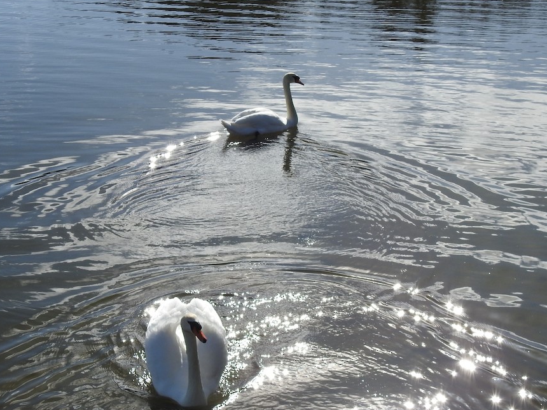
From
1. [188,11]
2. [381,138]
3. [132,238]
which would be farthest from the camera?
[188,11]

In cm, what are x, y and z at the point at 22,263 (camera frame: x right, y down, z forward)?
(-311, 73, 933)

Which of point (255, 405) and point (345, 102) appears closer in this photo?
point (255, 405)

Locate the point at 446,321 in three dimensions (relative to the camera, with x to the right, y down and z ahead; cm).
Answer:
(186, 125, 813)

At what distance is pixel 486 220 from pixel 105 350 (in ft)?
19.5

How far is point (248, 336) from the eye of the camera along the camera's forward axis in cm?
777

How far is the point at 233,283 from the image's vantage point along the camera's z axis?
8776 millimetres

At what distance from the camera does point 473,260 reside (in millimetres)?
9622

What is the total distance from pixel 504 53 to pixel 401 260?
16009mm

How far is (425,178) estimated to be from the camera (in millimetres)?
12460

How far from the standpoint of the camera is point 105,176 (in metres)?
12.3

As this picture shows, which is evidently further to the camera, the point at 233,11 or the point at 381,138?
the point at 233,11

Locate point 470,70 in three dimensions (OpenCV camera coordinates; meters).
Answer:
(5.41, -3.67, 21.03)

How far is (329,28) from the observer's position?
2813 cm

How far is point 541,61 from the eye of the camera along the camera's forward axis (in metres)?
22.2

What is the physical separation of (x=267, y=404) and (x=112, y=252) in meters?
3.70

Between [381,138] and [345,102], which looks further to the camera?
[345,102]

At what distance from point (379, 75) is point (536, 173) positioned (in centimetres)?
824

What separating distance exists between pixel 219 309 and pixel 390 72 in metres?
14.0

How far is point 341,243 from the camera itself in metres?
10.0

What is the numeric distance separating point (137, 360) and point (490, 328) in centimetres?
370

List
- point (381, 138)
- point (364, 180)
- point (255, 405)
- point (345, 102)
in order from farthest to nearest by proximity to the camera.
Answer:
1. point (345, 102)
2. point (381, 138)
3. point (364, 180)
4. point (255, 405)

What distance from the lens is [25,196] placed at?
1146 centimetres
